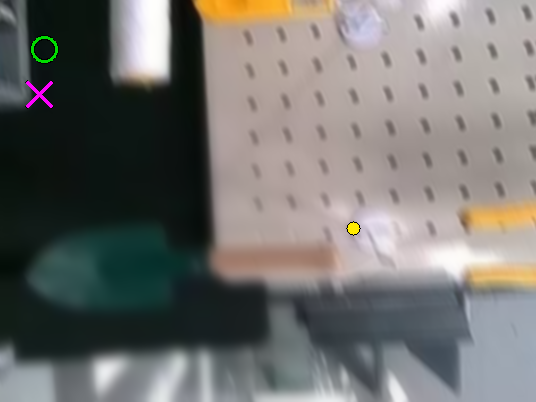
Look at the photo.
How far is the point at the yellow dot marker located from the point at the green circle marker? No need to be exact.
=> Approximately 33 centimetres.
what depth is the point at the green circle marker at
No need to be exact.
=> Approximately 41 centimetres.
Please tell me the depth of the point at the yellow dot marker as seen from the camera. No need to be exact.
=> Approximately 40 centimetres.
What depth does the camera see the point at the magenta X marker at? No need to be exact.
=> Approximately 41 centimetres.
